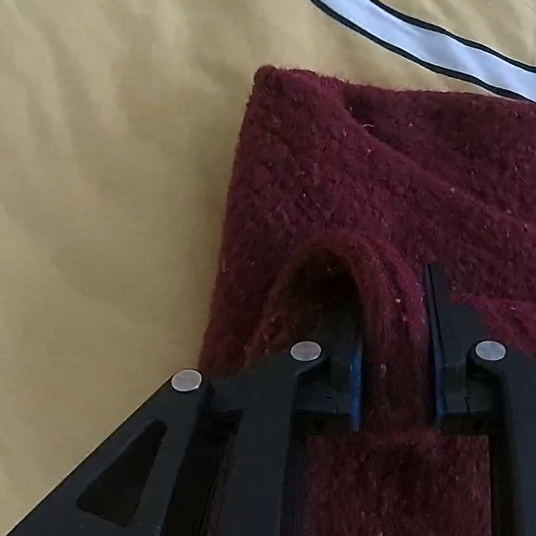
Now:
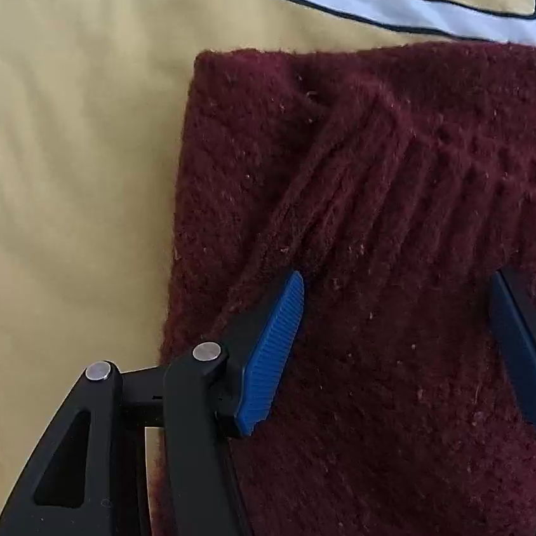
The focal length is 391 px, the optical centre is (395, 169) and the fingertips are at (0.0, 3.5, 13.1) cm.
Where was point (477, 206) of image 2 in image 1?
[494, 258]
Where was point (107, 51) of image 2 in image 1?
[149, 36]
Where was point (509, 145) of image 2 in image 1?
[523, 200]
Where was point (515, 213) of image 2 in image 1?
[524, 268]
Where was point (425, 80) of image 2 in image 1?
[461, 130]
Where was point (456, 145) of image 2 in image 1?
[481, 195]
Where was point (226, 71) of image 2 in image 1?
[292, 91]
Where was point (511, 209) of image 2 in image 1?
[521, 264]
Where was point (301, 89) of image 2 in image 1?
[357, 120]
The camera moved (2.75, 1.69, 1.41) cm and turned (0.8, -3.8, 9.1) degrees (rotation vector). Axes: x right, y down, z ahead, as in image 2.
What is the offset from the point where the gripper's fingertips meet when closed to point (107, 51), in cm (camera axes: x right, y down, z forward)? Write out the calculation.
Match in image 1: (149, 36)
Lens distortion: too large to triangulate
Depth ≈ 15.9 cm
Right of the camera ≈ -15.3 cm
Down from the camera ≈ -6.3 cm
Offset = (right, down, depth) - fingertips = (-15.3, -6.3, 15.9) - (0.0, 3.5, 13.1) = (-15.3, -9.8, 2.8) cm
Between the fingers? no
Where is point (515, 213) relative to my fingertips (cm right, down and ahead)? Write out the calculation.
Match in image 1: (524, 268)
Lens distortion: too large to triangulate
Depth ≈ 13.7 cm
Right of the camera ≈ 4.4 cm
Down from the camera ≈ 1.6 cm
Offset = (right, down, depth) - fingertips = (4.4, 1.6, 13.7) - (0.0, 3.5, 13.1) = (4.4, -1.9, 0.6) cm
Between the fingers? maybe
